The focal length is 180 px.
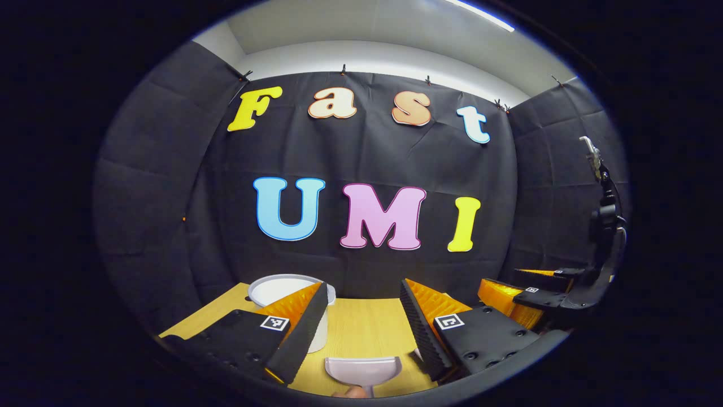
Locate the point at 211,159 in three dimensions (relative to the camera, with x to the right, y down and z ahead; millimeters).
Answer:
(-661, -238, 571)

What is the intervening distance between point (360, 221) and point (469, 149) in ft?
1.908

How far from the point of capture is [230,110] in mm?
572

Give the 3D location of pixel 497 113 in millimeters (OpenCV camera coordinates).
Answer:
(693, -535, 596)

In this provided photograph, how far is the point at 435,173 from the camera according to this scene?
0.643 metres

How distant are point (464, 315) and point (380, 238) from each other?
57.1 centimetres

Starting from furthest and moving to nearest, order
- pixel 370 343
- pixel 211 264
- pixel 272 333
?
pixel 211 264, pixel 370 343, pixel 272 333

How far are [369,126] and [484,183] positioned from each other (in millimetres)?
566

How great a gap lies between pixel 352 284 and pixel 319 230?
10.24 inches

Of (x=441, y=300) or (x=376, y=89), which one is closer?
(x=441, y=300)

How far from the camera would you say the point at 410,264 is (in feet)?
2.110

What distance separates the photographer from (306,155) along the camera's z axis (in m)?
0.634

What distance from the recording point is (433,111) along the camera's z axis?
24.74 inches

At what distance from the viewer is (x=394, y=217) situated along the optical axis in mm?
633

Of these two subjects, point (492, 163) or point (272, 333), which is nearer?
point (272, 333)

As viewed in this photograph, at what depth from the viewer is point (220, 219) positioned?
58.9 cm

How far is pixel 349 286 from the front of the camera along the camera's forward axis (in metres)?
0.629
